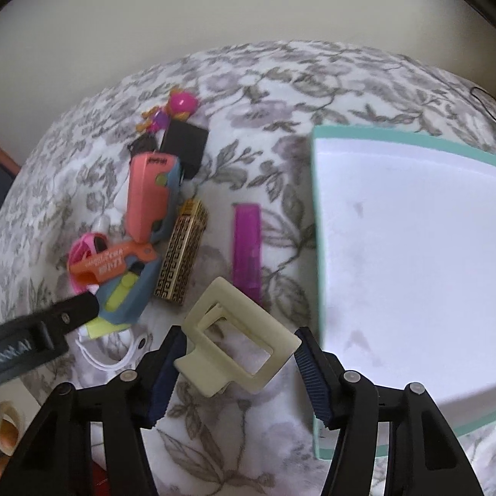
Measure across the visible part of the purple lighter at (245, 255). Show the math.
True size ≈ 2.1 cm
Endpoints: (232, 255), (261, 255)
Size in the image = 261 - 232 = 29 px
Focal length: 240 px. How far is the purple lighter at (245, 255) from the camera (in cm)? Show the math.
Distance = focal length * true size / size in the image = 240 * 2.1 / 29 = 17.4 cm
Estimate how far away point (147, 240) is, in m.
0.178
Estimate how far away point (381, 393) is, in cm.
6.6
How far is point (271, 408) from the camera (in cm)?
13.5
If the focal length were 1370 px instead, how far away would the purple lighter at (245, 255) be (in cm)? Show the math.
Distance = focal length * true size / size in the image = 1370 * 2.1 / 29 = 99.2 cm
